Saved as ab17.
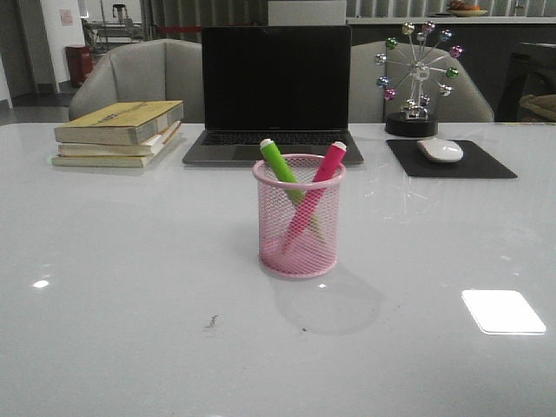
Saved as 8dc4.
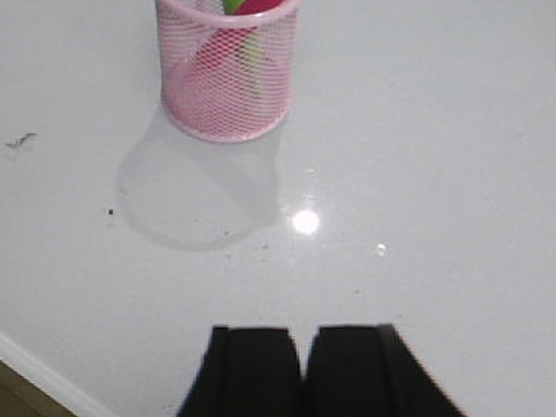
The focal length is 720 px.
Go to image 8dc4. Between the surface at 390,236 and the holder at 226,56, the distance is 13.6cm.
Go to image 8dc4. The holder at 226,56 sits 38.1cm from the camera.
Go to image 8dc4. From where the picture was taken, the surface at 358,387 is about 10.1cm away.
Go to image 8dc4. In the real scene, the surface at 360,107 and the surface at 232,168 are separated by 9.6cm, point to point.
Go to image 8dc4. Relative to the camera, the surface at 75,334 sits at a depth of 36.4cm.
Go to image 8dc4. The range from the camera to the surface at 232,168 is 42.9cm.
